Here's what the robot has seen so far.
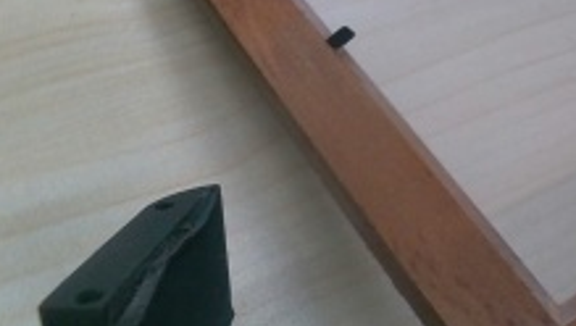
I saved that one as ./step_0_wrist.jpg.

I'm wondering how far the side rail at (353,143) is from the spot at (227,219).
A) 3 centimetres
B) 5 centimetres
B)
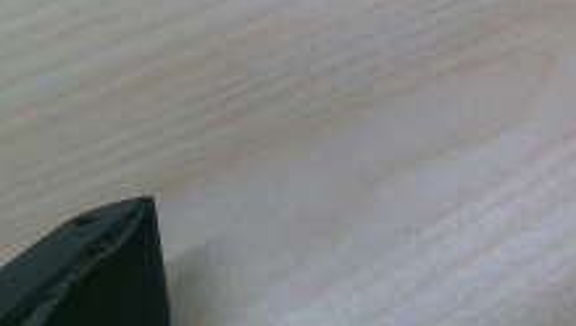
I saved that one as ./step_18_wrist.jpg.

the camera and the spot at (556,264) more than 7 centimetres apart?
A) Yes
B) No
A)
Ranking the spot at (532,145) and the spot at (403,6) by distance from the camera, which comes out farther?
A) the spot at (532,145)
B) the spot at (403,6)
B)
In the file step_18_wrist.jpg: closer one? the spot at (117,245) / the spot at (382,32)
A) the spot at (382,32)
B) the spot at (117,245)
B)
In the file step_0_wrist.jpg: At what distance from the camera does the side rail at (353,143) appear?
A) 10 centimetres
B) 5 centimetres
A)
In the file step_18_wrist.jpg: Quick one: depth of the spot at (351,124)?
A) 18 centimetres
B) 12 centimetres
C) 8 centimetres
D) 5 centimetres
B)
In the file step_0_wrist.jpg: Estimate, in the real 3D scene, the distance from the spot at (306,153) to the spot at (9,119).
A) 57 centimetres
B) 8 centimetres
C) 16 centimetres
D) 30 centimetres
B)
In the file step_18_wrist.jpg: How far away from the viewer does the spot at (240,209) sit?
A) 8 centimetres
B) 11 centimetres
B)
